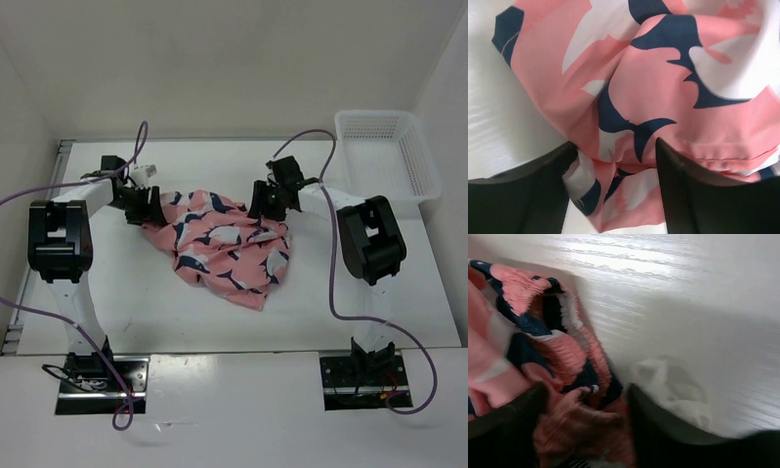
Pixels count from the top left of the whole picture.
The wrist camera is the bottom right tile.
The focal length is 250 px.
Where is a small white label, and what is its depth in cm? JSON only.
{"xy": [672, 385], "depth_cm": 14.4}
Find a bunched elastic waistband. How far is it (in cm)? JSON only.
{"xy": [566, 353], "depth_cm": 13.7}
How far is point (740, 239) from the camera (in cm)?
10.8
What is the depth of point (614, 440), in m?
0.136
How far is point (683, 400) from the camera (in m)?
0.143
